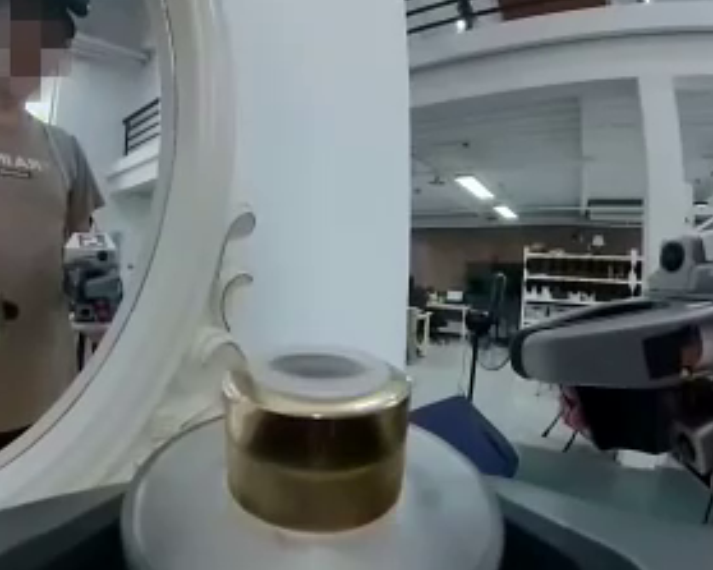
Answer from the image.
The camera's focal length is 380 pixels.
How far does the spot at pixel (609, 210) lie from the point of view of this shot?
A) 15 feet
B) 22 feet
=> A)
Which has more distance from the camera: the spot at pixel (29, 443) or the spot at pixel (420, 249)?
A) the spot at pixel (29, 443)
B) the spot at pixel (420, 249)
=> B)
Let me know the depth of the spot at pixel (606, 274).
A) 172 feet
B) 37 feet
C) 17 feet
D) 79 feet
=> C)
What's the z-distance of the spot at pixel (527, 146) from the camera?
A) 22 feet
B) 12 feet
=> B)
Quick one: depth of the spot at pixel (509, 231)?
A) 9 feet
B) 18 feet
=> B)
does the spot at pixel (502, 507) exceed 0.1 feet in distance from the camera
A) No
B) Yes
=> B)
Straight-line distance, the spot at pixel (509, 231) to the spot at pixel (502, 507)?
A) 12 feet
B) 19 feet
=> B)
